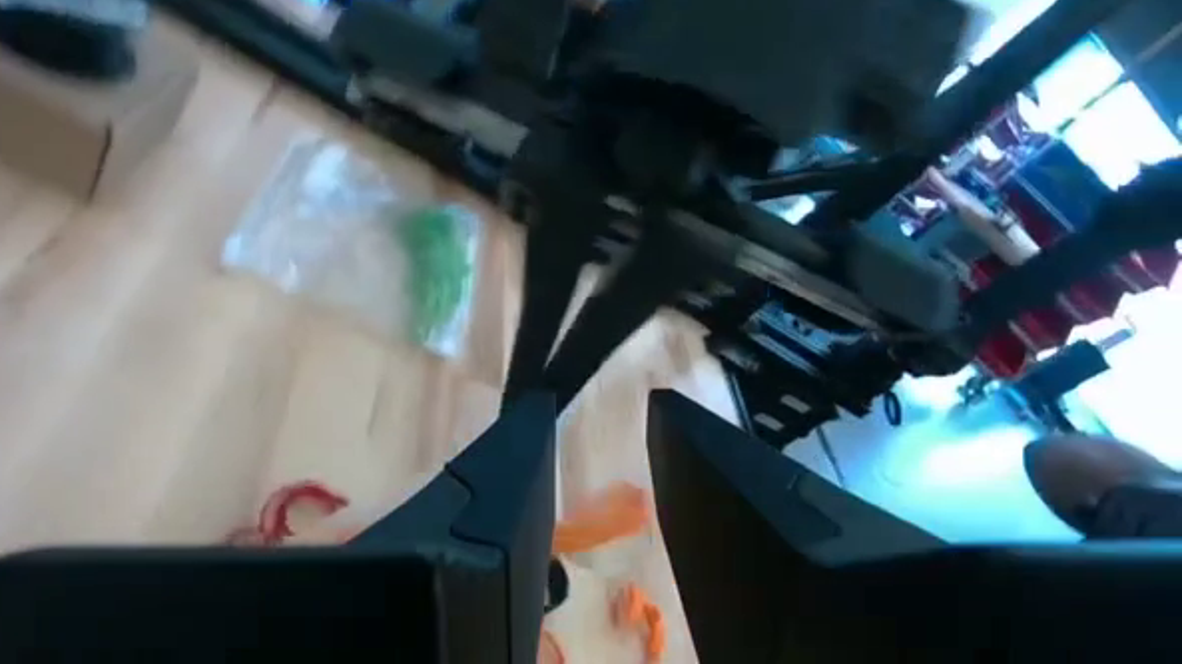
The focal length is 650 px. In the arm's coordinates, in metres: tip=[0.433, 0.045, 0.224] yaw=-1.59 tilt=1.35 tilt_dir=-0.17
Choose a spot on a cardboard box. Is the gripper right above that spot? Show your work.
Cardboard box: pixel (72, 128)
Going straight down, the gripper lands: below the image
Gap right in the image ≈ -0.183 m
Gap up in the image ≈ 0.219 m
Image right, in the arm's axes = (cos(yaw), sin(yaw)) = (cos(-1.59), sin(-1.59)) = (-0.019, -1.000)
Image up, in the arm's axes = (-sin(yaw), cos(yaw)) = (1.000, -0.019)
Move = gap right × image right + gap up × image up = -0.183 × (-0.019, -1.000) + 0.219 × (1.000, -0.019) = (0.222, 0.179) m
Goal = tip + move = (0.433, 0.045) + (0.222, 0.179) = (0.655, 0.224) m
Distance to move = √(0.222² + 0.179²) = 0.285 m
Lined up (within 0.02 m)? 0.285 ≥ 0.02, so no
